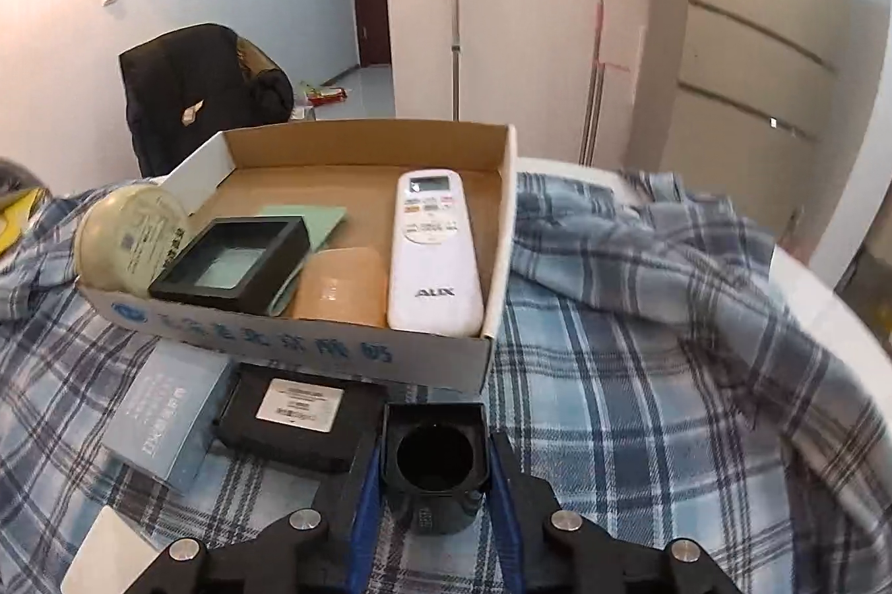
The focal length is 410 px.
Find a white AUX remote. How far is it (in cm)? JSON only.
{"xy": [436, 293], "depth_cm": 17.6}
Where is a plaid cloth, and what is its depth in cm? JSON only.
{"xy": [670, 400], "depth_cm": 16.3}
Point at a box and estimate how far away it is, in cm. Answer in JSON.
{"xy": [161, 430], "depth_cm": 13.8}
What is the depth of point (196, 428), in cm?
14.5
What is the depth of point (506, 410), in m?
0.166
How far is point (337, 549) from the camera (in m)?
0.069
